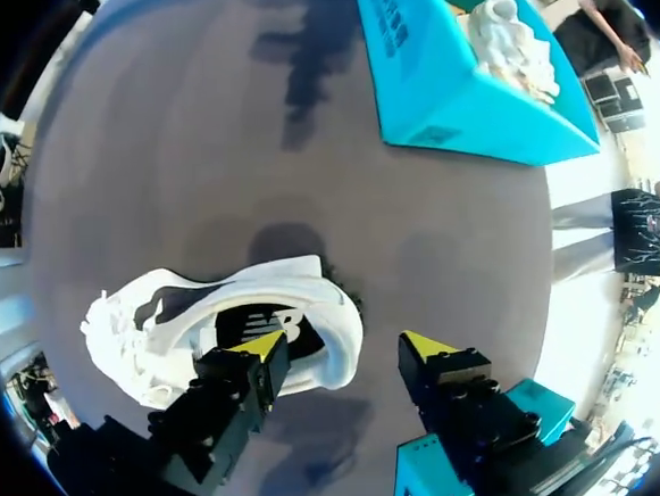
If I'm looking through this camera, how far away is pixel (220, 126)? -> Estimated at 20.2 cm.
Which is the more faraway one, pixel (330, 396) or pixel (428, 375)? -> That would be pixel (330, 396).
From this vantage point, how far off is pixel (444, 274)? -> Roughly 24.9 cm.
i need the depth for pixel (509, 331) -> 27.7 cm, roughly.
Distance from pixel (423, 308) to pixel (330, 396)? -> Approximately 14.5 cm.
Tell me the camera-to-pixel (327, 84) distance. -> Estimated at 21.7 cm.
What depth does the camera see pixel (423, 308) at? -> Close to 24.6 cm.
